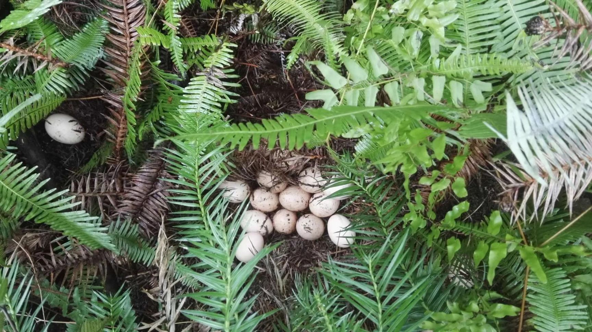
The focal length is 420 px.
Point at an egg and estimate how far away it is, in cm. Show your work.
Position in the image: (64, 129)
Edge pixels: (45, 120), (83, 137)
Apparent size = √((83 - 45)² + (137 - 120)²) = 42 px
Actual size ≈ 5.4 cm
Distance from the camera = focal length × actual size / apparent size = 420 × 5.4 / 42 = 54.0 cm
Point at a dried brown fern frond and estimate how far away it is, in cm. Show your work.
Position in the image: (147, 194)
Edge pixels: (142, 232), (156, 150)
Apparent size = √((156 - 142)² + (232 - 150)²) = 83 px
Actual size ≈ 10.3 cm
Distance from the camera = focal length × actual size / apparent size = 420 × 10.3 / 83 = 52.1 cm
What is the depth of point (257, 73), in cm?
55.5
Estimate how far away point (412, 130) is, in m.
0.337
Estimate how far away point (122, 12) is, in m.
0.482
